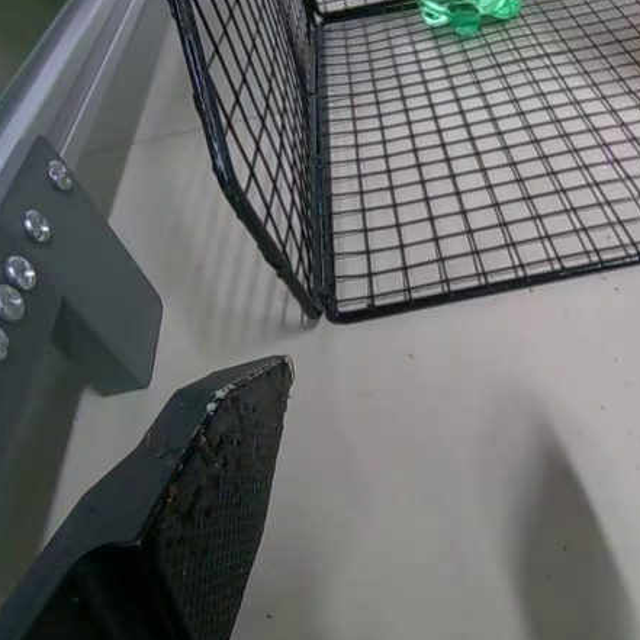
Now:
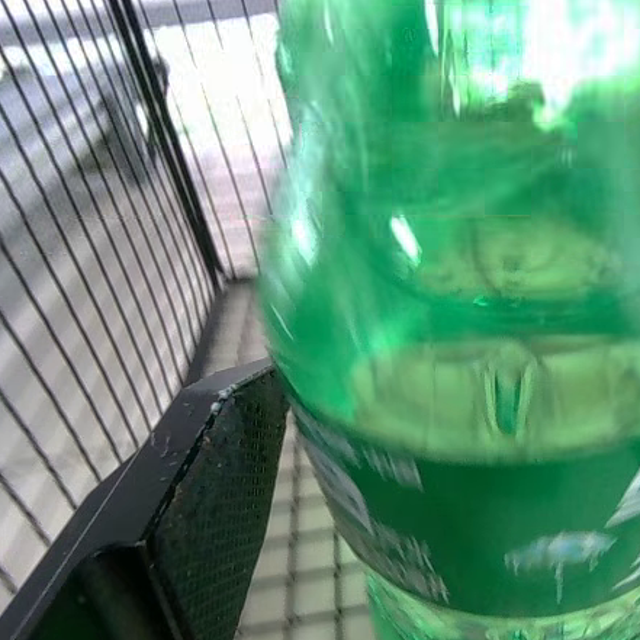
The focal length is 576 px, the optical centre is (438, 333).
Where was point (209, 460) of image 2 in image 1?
on the gripper
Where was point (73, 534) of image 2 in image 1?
on the gripper
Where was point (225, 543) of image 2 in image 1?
on the gripper
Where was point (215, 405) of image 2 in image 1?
on the gripper
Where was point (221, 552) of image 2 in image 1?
on the gripper
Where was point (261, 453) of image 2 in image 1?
on the gripper
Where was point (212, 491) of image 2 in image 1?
on the gripper
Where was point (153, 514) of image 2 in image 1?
on the gripper
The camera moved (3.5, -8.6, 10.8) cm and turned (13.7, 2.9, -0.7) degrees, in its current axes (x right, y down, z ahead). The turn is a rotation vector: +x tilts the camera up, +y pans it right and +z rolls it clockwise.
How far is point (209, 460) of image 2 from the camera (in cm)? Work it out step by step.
Same point in image 1: it moves with the camera, so can't triangulate
Depth ≈ 6.8 cm
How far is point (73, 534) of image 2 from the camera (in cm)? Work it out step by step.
Same point in image 1: it moves with the camera, so can't triangulate
Depth ≈ 5.8 cm
